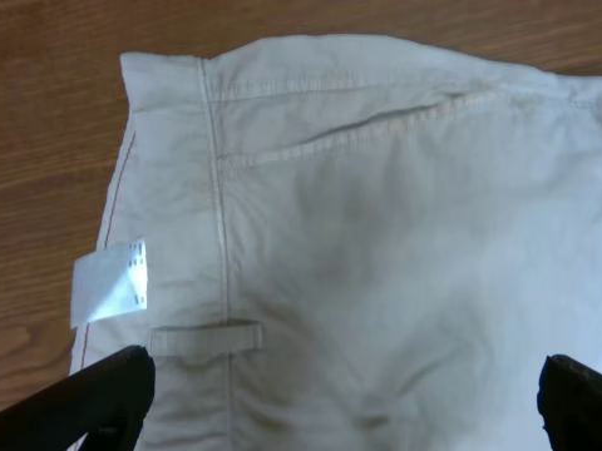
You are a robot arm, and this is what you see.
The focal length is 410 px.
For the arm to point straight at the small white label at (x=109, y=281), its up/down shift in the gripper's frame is 0.044 m down.
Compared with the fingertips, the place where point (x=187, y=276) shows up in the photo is higher.
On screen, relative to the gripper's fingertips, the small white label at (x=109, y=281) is higher.
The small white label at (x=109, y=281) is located 0.164 m from the end effector's fingertips.
